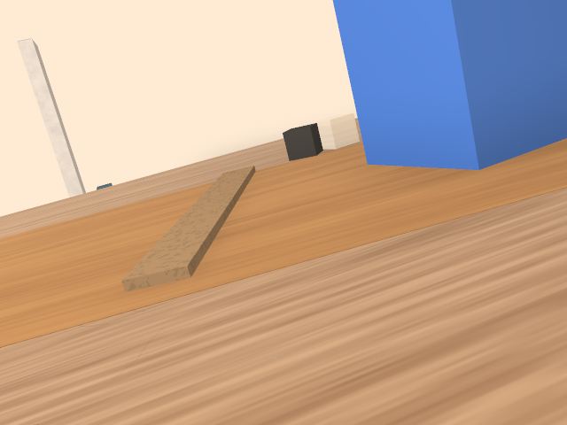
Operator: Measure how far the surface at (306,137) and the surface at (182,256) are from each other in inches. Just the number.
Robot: 8.6
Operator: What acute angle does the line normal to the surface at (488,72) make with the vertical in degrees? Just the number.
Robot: 90
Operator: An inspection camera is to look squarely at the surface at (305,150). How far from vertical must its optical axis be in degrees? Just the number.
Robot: 90
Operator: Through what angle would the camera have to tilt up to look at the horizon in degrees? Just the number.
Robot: 12
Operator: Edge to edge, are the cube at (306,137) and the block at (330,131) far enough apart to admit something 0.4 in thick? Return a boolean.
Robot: false
